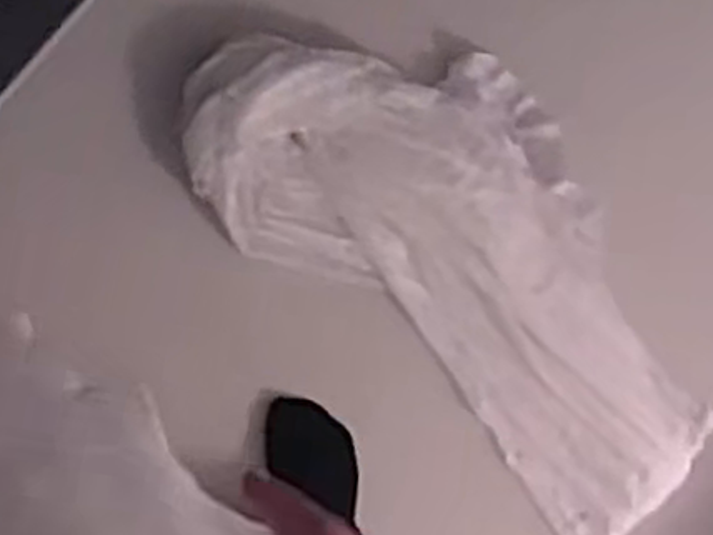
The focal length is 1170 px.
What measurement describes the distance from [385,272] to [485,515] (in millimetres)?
270

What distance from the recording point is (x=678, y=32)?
192.3cm

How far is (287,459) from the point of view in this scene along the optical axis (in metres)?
1.21

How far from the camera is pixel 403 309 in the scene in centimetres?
121.4

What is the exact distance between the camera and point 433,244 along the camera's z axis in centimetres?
118.8

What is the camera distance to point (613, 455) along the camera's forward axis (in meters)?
1.21

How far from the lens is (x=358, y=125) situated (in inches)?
47.02

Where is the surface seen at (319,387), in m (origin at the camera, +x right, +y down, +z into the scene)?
(-0.039, 0.123, 1.213)

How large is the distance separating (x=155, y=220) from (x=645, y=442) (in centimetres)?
55.3

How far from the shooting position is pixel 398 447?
1.21m

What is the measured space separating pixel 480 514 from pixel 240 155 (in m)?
0.44

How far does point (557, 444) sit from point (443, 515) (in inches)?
5.43

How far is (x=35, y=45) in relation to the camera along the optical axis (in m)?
1.17

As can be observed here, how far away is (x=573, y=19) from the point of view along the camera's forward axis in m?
1.96

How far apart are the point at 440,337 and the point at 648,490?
265 mm

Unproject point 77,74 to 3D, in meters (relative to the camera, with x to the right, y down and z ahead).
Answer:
(-0.283, -0.196, 1.184)

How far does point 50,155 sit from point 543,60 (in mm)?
1058

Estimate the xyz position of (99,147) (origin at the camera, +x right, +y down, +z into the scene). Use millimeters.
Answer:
(-262, -123, 1195)
